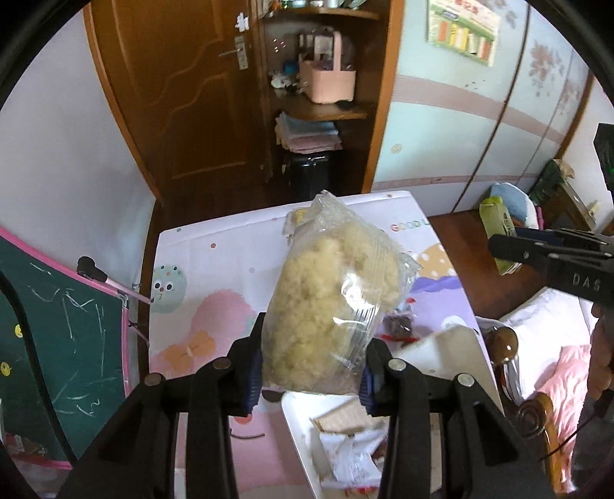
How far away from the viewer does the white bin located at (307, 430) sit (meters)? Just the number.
0.307

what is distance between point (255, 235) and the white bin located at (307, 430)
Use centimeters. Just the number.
40.0

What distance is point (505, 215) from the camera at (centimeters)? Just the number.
14.3

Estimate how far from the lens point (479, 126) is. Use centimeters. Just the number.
79.9

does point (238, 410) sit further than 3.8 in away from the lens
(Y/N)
N

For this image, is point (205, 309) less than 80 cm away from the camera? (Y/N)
Y

